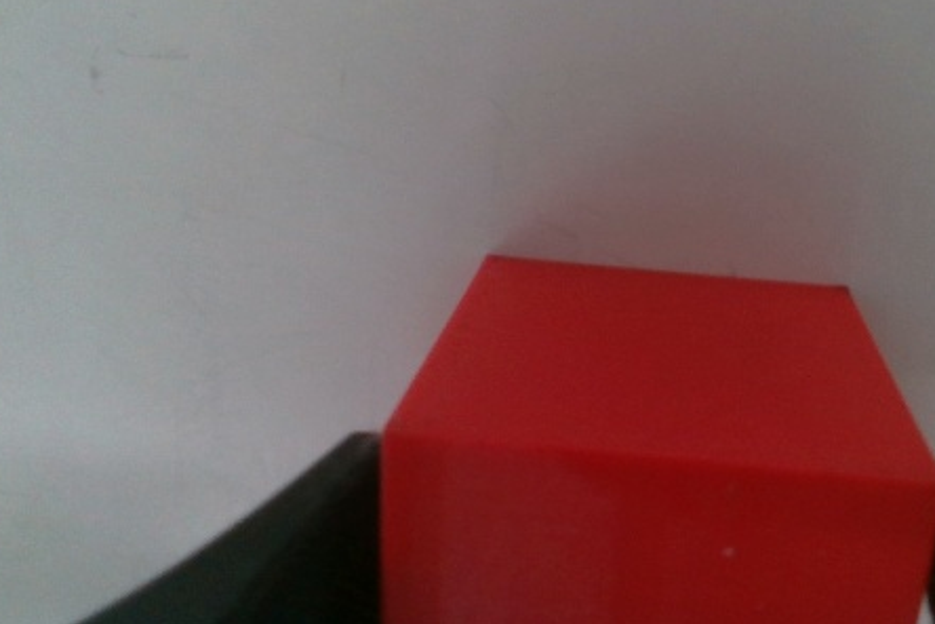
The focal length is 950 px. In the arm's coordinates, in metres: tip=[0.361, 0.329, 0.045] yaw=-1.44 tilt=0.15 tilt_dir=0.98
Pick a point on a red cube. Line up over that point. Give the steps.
Red cube: pixel (662, 443)
Spot straight below the gripper: (661, 506)
Offset right in the picture ≈ 0.001 m
Offset up in the picture ≈ 0.021 m
Picture right, in the arm's axes = (cos(yaw), sin(yaw)) = (cos(-1.44), sin(-1.44)) = (0.130, -0.991)
Picture up, in the arm's axes = (-sin(yaw), cos(yaw)) = (0.991, 0.130)
Move = offset right · picture right + offset up · picture up = 0.001 · (0.130, -0.991) + 0.021 · (0.991, 0.130) = (0.021, 0.002) m
Target = tip + move = (0.361, 0.329) + (0.021, 0.002) = (0.382, 0.331) m
Distance to move = √(0.021² + 0.002²) = 0.021 m
Lined up before the move (within 0.02 m)? 0.021 ≥ 0.02, so no
